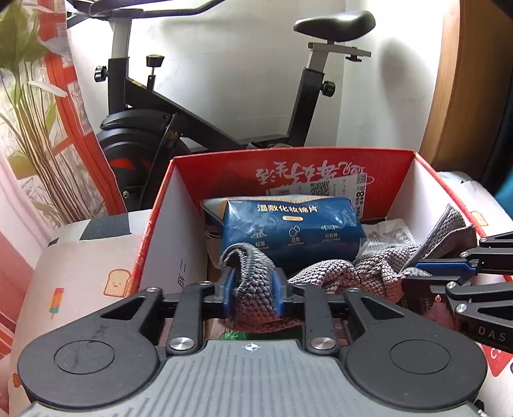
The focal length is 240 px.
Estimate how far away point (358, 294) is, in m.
0.085
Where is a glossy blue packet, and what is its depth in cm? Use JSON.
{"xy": [300, 233], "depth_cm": 20.2}
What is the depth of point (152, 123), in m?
0.637
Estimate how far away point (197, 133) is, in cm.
70.6
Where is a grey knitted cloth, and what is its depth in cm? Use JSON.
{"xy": [378, 272], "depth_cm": 18.8}
